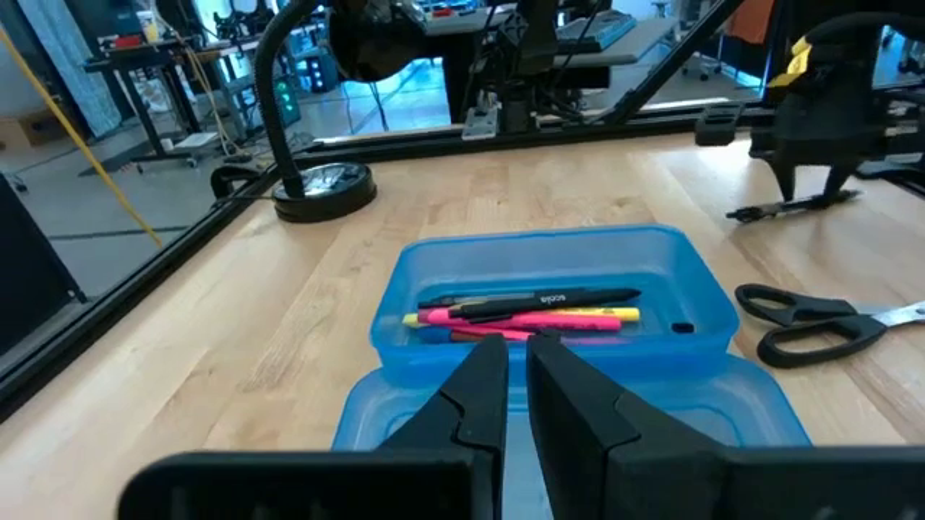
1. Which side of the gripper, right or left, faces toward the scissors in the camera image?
right
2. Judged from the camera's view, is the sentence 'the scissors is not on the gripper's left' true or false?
true
